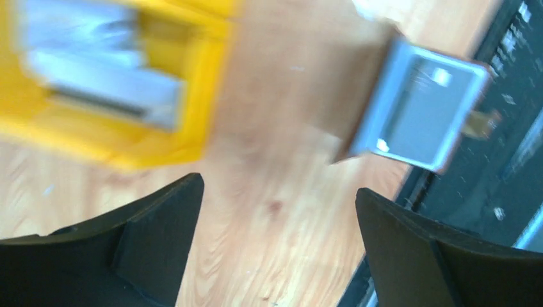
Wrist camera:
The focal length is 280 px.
Tell me how much more distant pixel column 8, row 169 is than pixel column 411, row 62. [cm]
=> 6.1 centimeters
Order pixel column 255, row 197 and pixel column 228, row 50 by distance to the camera: which is closest?
=> pixel column 228, row 50
Measure how much further back pixel column 56, row 187 is relative to pixel column 167, row 220. [cm]
=> 18.0 centimeters
Find out if pixel column 223, row 226 is farther than 17 centimeters from the camera
Yes or no?
=> yes
If you measured straight from pixel column 255, row 197 to pixel column 8, row 169 with a ruler, what would you get (cm)?
=> 26.3 centimeters
Distance, pixel column 411, row 62 to pixel column 223, row 226 (cm)?
=> 24.4 centimeters
What's the straight distance from pixel column 228, row 50 over to pixel column 56, row 187 (cm)?
=> 23.9 centimeters
